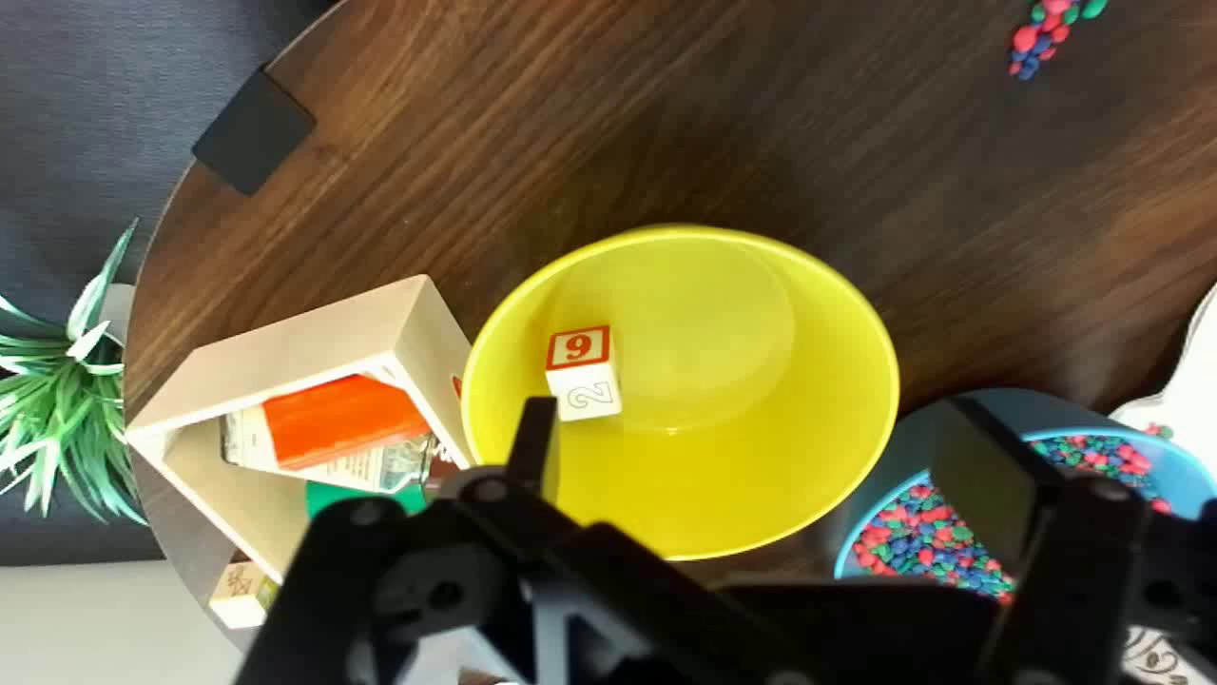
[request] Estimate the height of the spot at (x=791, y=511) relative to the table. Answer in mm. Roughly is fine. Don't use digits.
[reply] Sixty millimetres.
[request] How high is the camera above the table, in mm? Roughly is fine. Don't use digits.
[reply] Two hundred seventy-eight millimetres.
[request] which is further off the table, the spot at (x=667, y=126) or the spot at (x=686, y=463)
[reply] The spot at (x=686, y=463).
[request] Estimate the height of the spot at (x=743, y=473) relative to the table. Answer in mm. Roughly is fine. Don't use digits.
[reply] Thirty-four millimetres.
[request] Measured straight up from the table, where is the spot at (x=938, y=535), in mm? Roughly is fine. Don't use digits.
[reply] Thirty-four millimetres.
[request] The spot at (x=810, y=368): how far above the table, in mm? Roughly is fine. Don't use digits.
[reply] Twenty-one millimetres.
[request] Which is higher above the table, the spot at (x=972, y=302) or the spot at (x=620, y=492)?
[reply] The spot at (x=620, y=492).
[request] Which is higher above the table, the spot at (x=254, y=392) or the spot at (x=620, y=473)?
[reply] The spot at (x=254, y=392).
